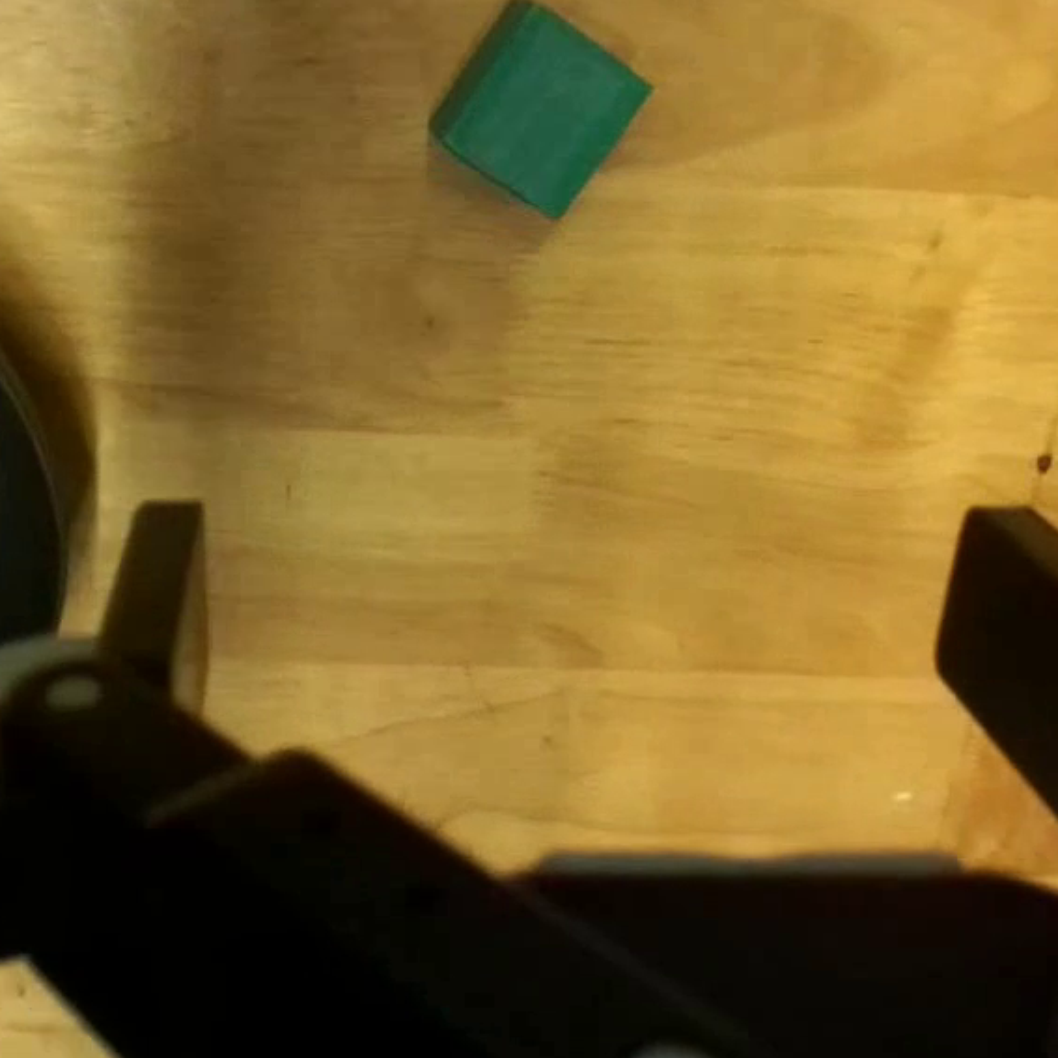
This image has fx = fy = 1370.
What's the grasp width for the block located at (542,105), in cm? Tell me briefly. Roughly 4.2 centimeters.
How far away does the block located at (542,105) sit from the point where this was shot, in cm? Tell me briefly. About 34.1 centimeters.
